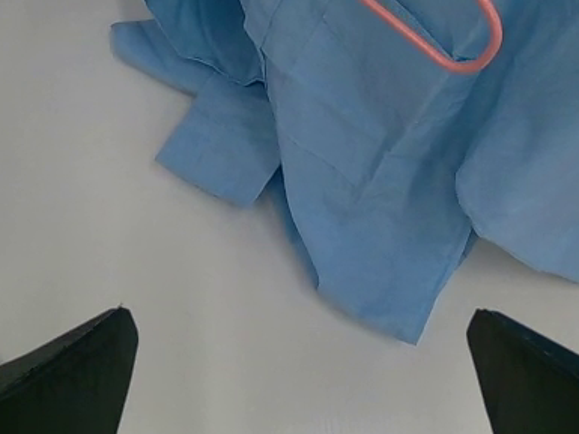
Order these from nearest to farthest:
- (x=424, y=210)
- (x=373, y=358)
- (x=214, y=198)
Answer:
(x=424, y=210)
(x=373, y=358)
(x=214, y=198)

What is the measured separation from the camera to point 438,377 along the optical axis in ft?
1.55

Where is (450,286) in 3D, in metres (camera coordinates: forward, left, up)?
(0.506, -0.141, -0.061)

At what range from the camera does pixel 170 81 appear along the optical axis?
54.2cm

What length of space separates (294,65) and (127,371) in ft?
1.00

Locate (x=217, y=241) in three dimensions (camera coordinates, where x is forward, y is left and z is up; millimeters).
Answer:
(498, 60, -21)

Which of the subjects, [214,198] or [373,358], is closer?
[373,358]

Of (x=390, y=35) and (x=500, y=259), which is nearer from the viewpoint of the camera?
(x=390, y=35)

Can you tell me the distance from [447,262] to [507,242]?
0.219ft

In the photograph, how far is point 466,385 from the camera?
47.3 centimetres

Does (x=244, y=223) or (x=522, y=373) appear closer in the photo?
(x=522, y=373)

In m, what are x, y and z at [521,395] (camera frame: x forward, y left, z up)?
(0.114, -0.047, -0.036)

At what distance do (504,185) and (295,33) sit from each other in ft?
0.56

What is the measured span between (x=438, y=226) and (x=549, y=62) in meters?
0.15

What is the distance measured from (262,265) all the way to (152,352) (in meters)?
0.11

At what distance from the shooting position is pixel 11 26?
1.833 feet

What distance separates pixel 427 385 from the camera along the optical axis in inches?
18.48

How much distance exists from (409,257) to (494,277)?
4.42 inches

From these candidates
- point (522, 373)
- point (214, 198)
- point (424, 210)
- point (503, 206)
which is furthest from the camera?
point (214, 198)

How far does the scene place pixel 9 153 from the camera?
0.51 meters

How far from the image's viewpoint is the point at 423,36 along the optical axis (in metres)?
0.35

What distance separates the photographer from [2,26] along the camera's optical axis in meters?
0.56

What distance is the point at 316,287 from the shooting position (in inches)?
19.35
